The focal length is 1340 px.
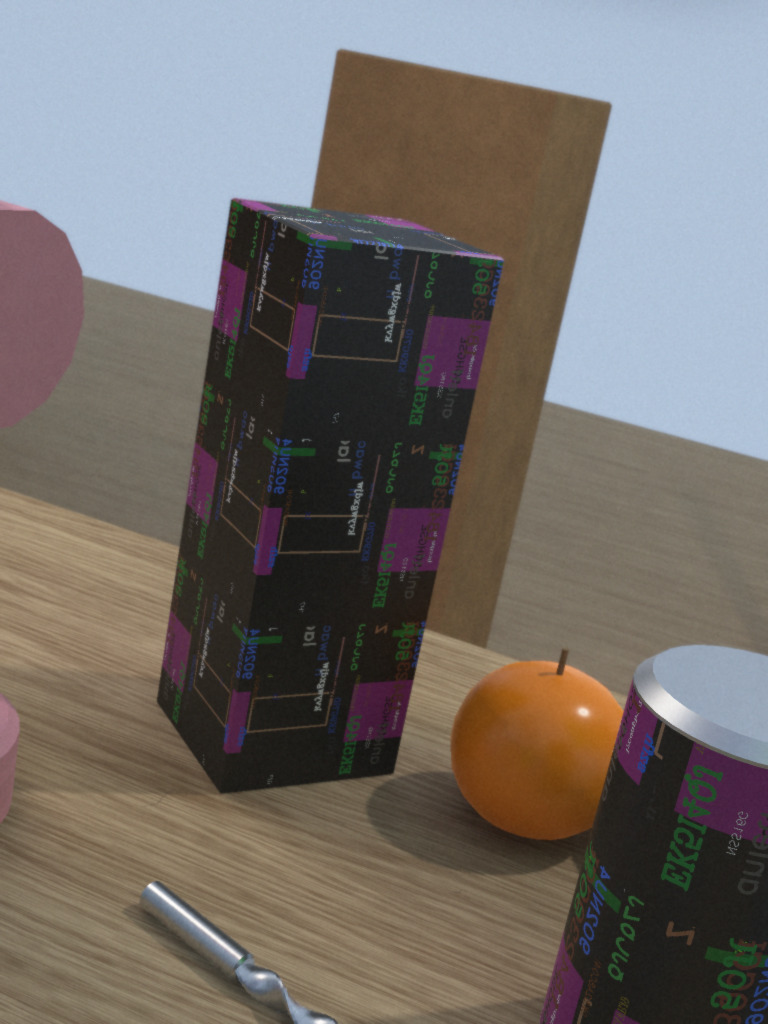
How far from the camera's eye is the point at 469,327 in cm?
46.0

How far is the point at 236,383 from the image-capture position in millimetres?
470

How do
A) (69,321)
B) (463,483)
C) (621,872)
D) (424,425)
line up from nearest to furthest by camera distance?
1. (621,872)
2. (69,321)
3. (424,425)
4. (463,483)

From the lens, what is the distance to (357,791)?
19.82 inches

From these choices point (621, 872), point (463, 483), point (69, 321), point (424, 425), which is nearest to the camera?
point (621, 872)

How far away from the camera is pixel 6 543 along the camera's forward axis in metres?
0.664

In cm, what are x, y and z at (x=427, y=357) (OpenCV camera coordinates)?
(1.5, -5.3, 45.6)

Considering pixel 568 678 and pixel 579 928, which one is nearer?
pixel 579 928

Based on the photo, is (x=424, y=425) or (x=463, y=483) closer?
(x=424, y=425)

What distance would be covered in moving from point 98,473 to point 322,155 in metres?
1.654

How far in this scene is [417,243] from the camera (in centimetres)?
44.9

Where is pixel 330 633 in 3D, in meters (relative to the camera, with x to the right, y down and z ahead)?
(-0.019, 0.044, 0.480)

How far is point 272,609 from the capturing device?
46.4 centimetres

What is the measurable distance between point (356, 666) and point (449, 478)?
0.254 ft

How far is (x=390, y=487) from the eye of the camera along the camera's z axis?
469mm

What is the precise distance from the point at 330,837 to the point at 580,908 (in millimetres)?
127

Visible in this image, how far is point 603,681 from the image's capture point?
107.56 inches

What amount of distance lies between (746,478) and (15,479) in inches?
99.03

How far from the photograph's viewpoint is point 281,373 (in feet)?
1.441

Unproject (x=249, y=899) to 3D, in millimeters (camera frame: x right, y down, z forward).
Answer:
(-43, 124, 428)

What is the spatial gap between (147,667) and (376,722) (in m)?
0.116

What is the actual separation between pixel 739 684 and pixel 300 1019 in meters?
0.152

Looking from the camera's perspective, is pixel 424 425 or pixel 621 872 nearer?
pixel 621 872
